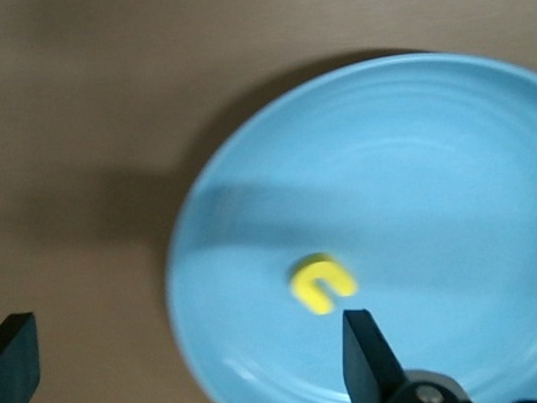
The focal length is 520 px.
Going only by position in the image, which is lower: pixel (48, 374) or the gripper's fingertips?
Pixel (48, 374) is lower in the image.
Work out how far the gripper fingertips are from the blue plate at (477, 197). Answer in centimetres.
The blue plate at (477, 197) is 13.6 cm away.
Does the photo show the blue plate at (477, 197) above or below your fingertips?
The blue plate at (477, 197) appears above the fingertips in the photo.
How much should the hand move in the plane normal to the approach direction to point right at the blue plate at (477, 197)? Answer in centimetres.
It's 12.0 cm to the right and 2.3 cm up in the gripper's frame.
